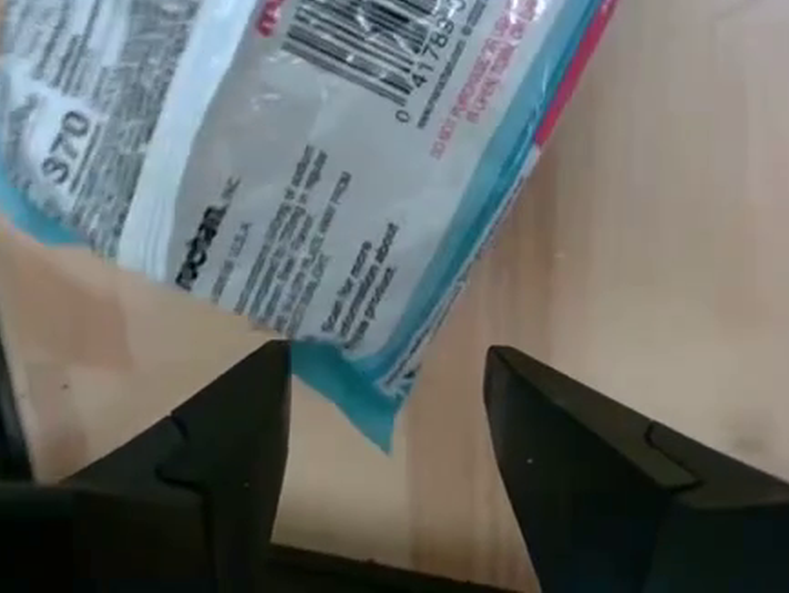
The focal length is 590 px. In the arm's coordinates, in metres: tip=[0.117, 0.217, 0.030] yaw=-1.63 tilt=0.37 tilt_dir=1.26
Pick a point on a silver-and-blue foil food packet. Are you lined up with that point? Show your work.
Silver-and-blue foil food packet: pixel (281, 137)
Going straight down, the gripper lands at: (392, 366)
Error right in the image ≈ -0.012 m
Error up in the image ≈ 0.042 m
Image right, in the arm's axes = (cos(yaw), sin(yaw)) = (cos(-1.63), sin(-1.63)) = (-0.059, -0.998)
Image up, in the arm's axes = (-sin(yaw), cos(yaw)) = (0.998, -0.059)
Move = error right · image right + error up · image up = -0.012 · (-0.059, -0.998) + 0.042 · (0.998, -0.059) = (0.043, 0.009) m
New position = tip + move = (0.117, 0.217) + (0.043, 0.009) = (0.160, 0.226) m
Length of the move = √(0.043² + 0.009²) = 0.044 m
Lined up (within 0.02 m)? 0.044 ≥ 0.02, so no
